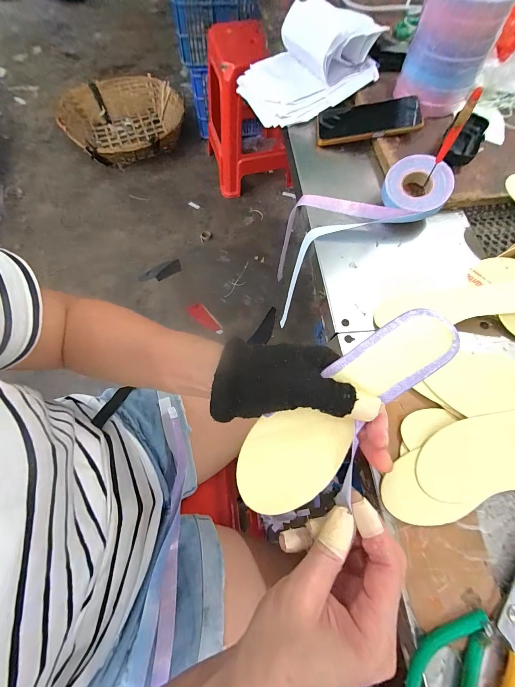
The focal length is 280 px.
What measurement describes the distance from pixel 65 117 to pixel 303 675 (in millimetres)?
2167

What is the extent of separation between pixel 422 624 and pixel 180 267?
4.152 ft

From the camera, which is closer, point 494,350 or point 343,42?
point 494,350

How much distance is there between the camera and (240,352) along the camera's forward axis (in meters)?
0.205

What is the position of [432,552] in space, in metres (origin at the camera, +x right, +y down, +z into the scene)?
(0.161, 0.192, 0.254)

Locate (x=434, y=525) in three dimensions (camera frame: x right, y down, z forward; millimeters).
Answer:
(167, 172, 261)

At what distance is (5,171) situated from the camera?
55.88 inches

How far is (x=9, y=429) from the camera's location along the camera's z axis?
16.7cm

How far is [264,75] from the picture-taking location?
0.514 m

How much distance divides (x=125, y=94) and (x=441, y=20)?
177.3 centimetres

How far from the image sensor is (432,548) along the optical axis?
0.839 ft

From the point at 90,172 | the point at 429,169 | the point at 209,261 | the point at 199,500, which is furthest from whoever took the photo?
the point at 90,172

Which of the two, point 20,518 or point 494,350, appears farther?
point 494,350

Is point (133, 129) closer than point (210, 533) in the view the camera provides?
No

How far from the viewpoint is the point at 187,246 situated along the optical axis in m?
1.270

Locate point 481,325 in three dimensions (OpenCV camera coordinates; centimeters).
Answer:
(28.2, -2.3, 34.7)

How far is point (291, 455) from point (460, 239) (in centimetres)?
39.6

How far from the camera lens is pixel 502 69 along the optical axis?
18.39 inches

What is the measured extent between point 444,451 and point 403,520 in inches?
3.17

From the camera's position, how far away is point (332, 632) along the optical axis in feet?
0.487

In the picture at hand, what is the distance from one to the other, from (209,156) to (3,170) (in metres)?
1.057

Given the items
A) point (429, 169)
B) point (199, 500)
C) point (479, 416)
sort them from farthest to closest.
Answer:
point (199, 500), point (429, 169), point (479, 416)

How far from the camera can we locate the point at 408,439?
29.1 cm
